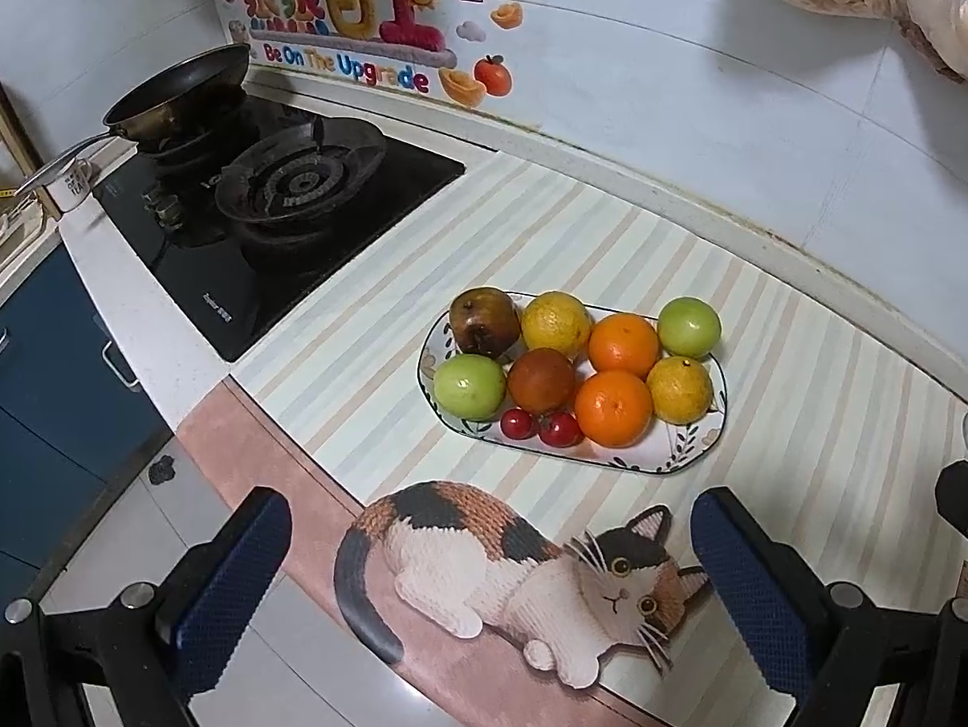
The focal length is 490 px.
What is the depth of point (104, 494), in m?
1.098
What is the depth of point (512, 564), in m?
0.357
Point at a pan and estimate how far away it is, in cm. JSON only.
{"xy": [161, 107], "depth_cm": 60.7}
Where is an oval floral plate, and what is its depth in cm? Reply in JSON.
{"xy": [665, 447], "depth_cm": 39.6}
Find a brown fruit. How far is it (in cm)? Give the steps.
Location: (540, 378)
Opposite edges: (518, 405), (565, 357)
Size in the image = sqrt((565 - 518)^2 + (405 - 357)^2) = 67 px
Physical size: about 5.3 cm
Distance from the camera = focal length * physical size / size in the image = 490 * 5.3 / 67 = 38.8 cm
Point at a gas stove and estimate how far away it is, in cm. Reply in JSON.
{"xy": [242, 212], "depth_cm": 56.9}
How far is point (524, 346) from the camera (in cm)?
45.1
